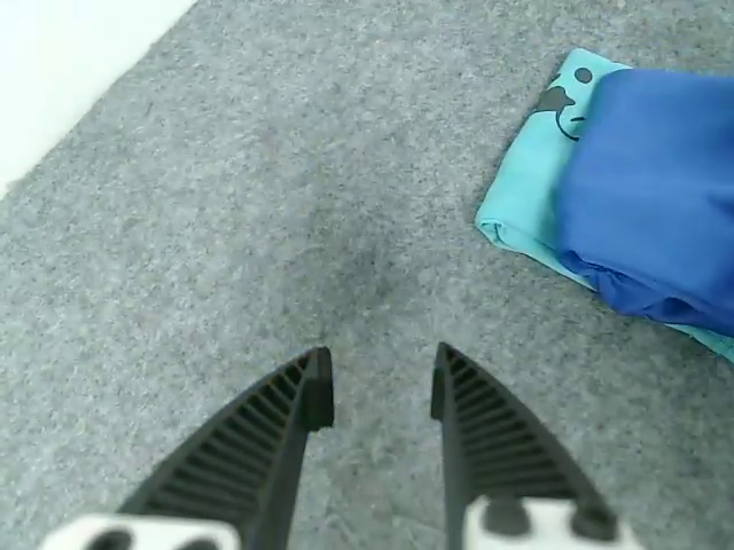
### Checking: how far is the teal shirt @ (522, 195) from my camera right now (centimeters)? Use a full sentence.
The range from the camera to the teal shirt @ (522, 195) is 27.9 centimeters.

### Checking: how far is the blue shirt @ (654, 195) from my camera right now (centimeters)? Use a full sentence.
The range from the camera to the blue shirt @ (654, 195) is 24.7 centimeters.

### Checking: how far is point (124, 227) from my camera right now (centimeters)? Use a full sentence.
The range from the camera to point (124, 227) is 34.1 centimeters.

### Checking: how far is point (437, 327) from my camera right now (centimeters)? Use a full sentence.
The range from the camera to point (437, 327) is 29.4 centimeters.

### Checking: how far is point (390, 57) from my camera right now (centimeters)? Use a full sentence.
The range from the camera to point (390, 57) is 36.7 centimeters.

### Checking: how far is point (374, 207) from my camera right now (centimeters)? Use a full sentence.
The range from the camera to point (374, 207) is 32.6 centimeters.

